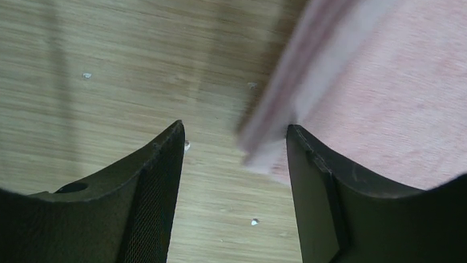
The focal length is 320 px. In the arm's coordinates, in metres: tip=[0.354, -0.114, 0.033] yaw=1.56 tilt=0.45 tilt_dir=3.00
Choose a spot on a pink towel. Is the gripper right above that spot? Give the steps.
Pink towel: pixel (387, 72)
Where the gripper would land: (235, 110)
Error right in the image: about 0.079 m
Error up in the image: about 0.020 m
Image right, in the arm's axes = (cos(yaw), sin(yaw)) = (cos(1.56), sin(1.56)) = (0.011, 1.000)
Image up, in the arm's axes = (-sin(yaw), cos(yaw)) = (-1.000, 0.011)
Move = error right * image right + error up * image up = 0.079 * (0.011, 1.000) + 0.020 * (-1.000, 0.011) = (-0.019, 0.079) m
Target = tip + move = (0.354, -0.114) + (-0.019, 0.079) = (0.335, -0.035) m
Length of the move = sqrt((-0.019)^2 + 0.079^2) = 0.081 m
Lined up (within 0.02 m)? 0.081 >= 0.02, so no
